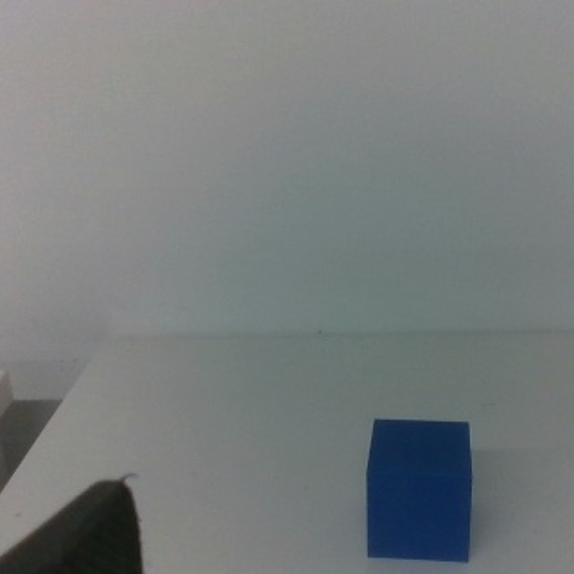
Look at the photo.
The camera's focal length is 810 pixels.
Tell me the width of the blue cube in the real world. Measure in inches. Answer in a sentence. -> I'd put it at 1.9 inches.
